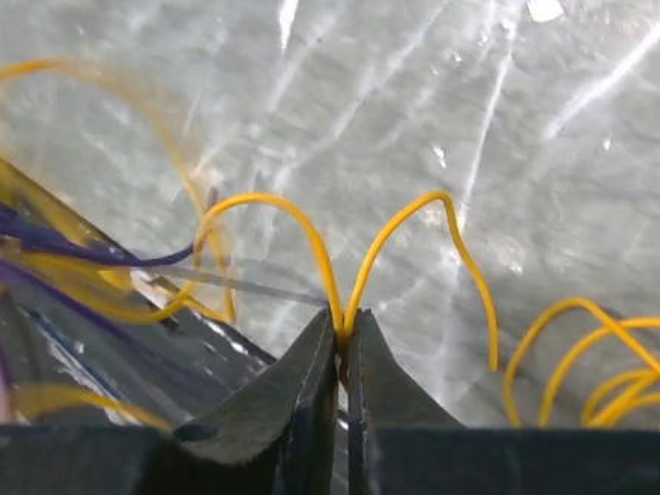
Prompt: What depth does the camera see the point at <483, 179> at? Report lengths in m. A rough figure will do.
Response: About 0.16 metres

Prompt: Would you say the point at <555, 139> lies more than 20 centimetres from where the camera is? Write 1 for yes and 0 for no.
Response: 0

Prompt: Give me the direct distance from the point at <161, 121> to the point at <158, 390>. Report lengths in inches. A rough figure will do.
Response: About 4 inches

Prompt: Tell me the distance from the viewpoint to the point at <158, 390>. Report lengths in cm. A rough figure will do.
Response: About 26 centimetres

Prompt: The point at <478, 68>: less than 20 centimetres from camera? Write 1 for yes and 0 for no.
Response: 1

